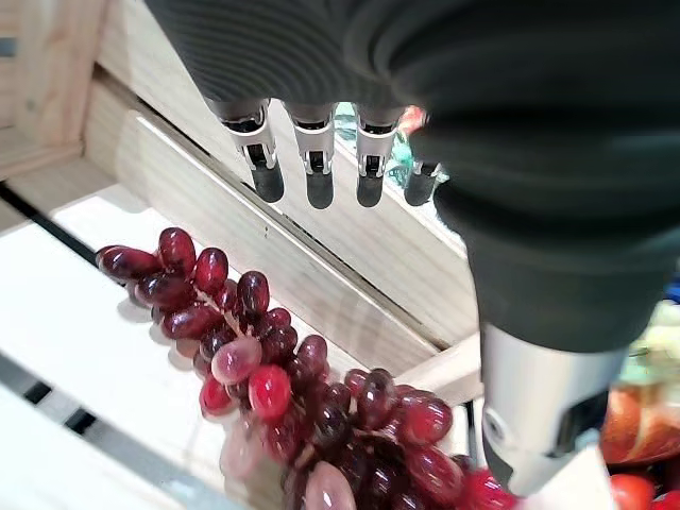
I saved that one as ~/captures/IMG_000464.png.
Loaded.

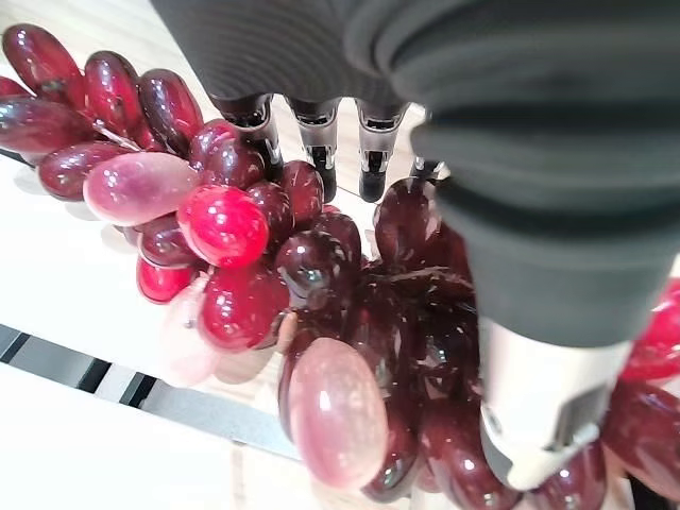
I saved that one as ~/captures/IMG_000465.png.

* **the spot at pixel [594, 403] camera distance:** 64 millimeters
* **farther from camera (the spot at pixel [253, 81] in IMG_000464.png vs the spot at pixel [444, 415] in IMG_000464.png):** the spot at pixel [444, 415] in IMG_000464.png
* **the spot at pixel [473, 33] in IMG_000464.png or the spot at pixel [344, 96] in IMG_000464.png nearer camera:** the spot at pixel [473, 33] in IMG_000464.png
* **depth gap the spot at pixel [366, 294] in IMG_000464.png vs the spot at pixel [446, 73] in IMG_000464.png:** 217 millimeters
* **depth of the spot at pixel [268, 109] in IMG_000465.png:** 105 millimeters
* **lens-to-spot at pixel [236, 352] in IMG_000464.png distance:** 165 millimeters
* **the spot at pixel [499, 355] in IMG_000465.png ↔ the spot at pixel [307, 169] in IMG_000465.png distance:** 101 millimeters
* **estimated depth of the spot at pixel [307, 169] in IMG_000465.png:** 134 millimeters
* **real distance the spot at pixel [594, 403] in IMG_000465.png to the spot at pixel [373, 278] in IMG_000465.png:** 65 millimeters
